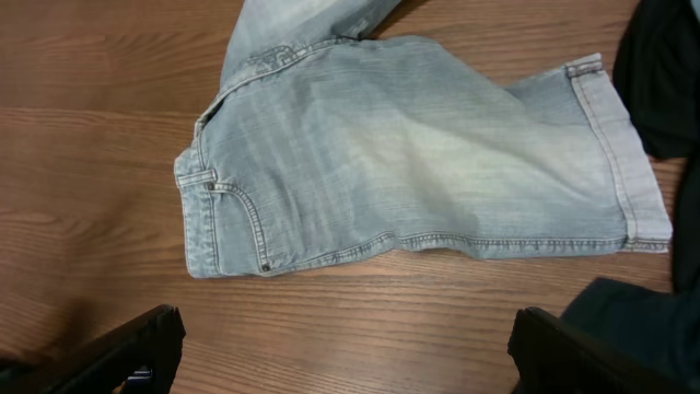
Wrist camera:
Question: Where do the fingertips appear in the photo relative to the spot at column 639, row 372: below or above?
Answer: Above

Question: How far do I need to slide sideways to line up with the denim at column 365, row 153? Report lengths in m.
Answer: 0.019 m to the right

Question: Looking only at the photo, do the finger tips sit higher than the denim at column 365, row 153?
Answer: No

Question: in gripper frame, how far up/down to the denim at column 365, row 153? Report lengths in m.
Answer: 0.050 m down

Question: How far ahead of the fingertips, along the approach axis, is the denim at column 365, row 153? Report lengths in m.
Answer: Approx. 0.305 m

